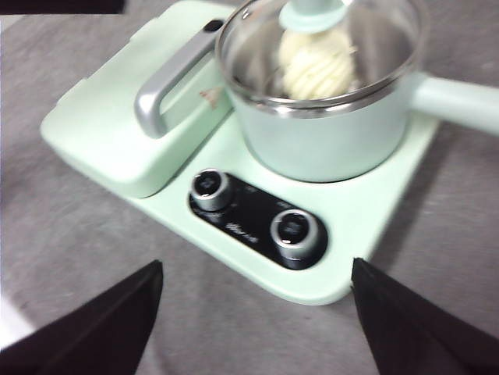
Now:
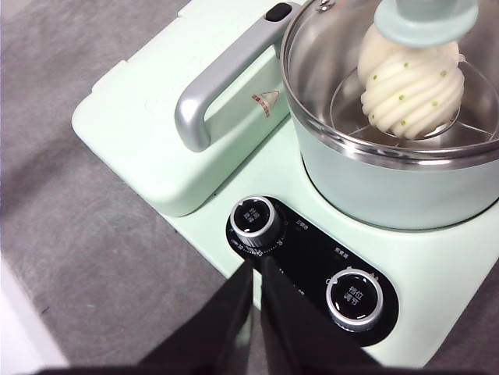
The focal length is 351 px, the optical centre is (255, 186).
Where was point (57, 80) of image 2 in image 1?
[18, 108]
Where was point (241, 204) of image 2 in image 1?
[197, 176]
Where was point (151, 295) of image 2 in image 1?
[125, 276]
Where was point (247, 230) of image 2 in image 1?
[205, 195]
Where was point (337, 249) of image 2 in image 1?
[279, 203]
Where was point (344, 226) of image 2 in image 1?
[283, 185]
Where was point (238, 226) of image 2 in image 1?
[196, 192]
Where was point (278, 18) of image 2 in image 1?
[214, 28]
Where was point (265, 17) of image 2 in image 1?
[203, 29]
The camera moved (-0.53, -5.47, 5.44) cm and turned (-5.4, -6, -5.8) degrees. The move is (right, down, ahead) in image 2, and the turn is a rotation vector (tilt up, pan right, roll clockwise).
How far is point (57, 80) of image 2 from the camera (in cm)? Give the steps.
In image 1: (18, 108)
Lens distortion: small
Corrected for the turn = (18, 108) rotated by (5.4, 6, 5.8) degrees = (73, 57)
Disparity in y = 57 - 80 = -23 px
Pixels from centre = 57 - 186 = -129 px
Depth = (focal length * move down - pixels from centre * move ahead) / disparity = (351 * (-5.47) - (-129) * 5.44) / (-23) = (-1919.97 - (-701.76)) / (-23) = -1218.21 / (-23) = 53.0 cm
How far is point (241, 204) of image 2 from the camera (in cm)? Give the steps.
In image 1: (197, 176)
Lens distortion: small
Corrected for the turn = (197, 176) rotated by (5.4, 6, 5.8) degrees = (237, 139)
Disparity in y = 139 - 204 = -65 px
Pixels from centre = 139 - 186 = -47 px
Depth = (focal length * move down - pixels from centre * move ahead) / disparity = (351 * (-5.47) - (-47) * 5.44) / (-65) = (-1919.97 - (-255.68)) / (-65) = -1664.29 / (-65) = 25.6 cm
